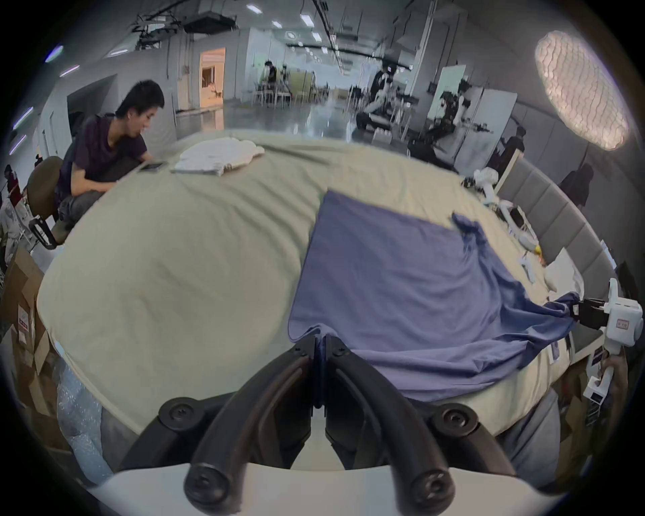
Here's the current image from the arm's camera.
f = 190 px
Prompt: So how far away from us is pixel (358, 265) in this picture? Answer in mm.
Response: ~310 millimetres

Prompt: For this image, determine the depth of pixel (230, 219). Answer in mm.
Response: ~333 millimetres

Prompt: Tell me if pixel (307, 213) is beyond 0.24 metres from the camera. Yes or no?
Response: yes

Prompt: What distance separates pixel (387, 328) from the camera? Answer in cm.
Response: ~25 centimetres

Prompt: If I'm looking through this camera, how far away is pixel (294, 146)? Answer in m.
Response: ~0.65 metres

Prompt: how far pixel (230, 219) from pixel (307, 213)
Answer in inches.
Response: ~6 inches

